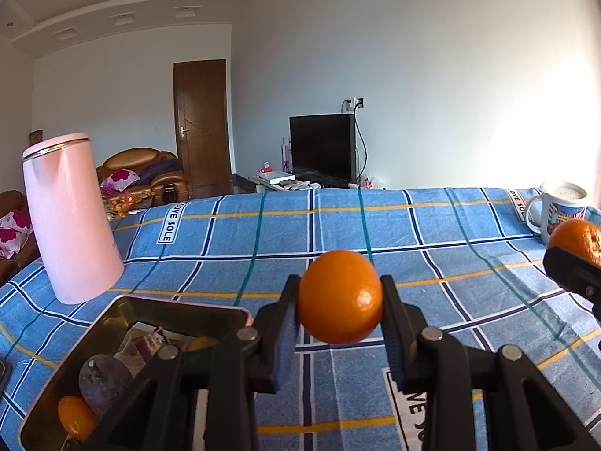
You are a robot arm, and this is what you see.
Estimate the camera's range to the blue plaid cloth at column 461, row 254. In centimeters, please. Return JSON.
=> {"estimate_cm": 35}
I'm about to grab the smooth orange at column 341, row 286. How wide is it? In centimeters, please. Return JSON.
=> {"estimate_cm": 3}
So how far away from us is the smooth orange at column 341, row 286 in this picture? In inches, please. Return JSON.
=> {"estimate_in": 4}
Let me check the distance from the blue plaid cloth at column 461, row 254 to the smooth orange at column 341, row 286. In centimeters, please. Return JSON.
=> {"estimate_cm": 31}
